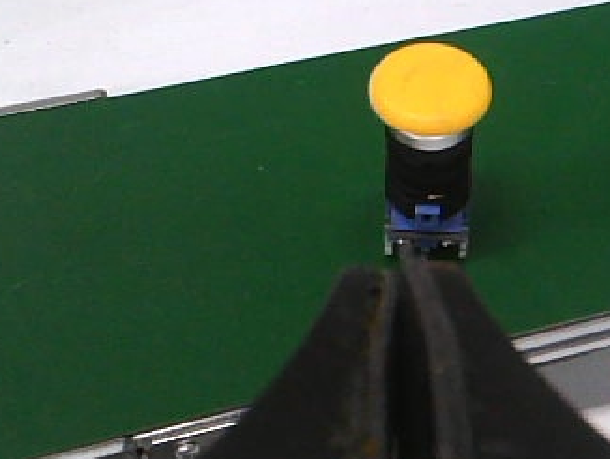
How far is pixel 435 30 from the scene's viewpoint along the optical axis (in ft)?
1.606

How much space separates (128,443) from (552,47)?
0.229 meters

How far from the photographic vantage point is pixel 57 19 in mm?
516

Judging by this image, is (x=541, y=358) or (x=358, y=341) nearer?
(x=358, y=341)

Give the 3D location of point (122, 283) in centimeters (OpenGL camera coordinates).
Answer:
(-6.3, -1.8, -33.3)

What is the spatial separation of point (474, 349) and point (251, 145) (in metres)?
0.278

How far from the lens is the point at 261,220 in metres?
0.343

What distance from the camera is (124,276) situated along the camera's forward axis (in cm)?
33.5

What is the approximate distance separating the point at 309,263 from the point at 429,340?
0.234 metres

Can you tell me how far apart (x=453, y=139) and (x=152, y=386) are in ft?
0.413

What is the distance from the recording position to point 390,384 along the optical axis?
0.329ft

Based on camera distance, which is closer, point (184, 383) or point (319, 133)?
point (184, 383)

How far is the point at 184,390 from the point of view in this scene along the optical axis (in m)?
0.308

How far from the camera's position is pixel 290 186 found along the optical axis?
0.351 m

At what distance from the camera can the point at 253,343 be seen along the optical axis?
0.315 m

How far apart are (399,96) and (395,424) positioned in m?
0.163

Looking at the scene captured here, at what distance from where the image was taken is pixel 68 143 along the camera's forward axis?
14.72 inches

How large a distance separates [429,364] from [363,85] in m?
0.294

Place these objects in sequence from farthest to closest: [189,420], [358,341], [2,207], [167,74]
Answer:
[167,74]
[2,207]
[189,420]
[358,341]

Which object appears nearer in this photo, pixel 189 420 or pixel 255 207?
pixel 189 420

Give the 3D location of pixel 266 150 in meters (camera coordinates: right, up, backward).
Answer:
(-0.015, 0.031, -0.363)

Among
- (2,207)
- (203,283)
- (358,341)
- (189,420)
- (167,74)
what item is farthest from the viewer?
(167,74)

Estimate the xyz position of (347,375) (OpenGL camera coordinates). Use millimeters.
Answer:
(4, -14, -89)
